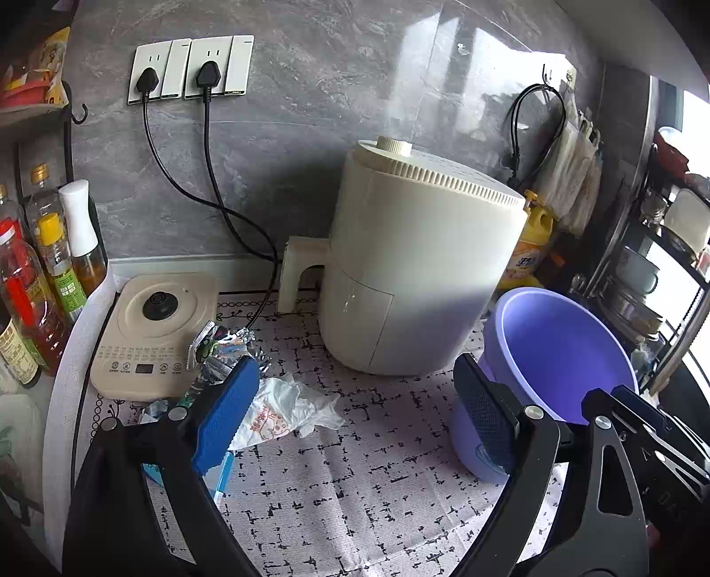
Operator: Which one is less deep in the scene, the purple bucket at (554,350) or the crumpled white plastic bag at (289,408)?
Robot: The crumpled white plastic bag.
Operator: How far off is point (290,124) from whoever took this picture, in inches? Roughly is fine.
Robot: 13 inches.
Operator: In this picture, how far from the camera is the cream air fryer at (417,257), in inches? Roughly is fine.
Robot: 9 inches.
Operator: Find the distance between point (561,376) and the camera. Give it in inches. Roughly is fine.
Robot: 10 inches.
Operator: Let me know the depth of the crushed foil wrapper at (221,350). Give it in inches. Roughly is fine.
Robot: 10 inches.
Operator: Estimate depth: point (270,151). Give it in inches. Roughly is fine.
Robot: 13 inches.
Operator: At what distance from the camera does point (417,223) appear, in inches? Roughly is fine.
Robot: 9 inches.
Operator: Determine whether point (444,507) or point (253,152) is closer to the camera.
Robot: Point (444,507).
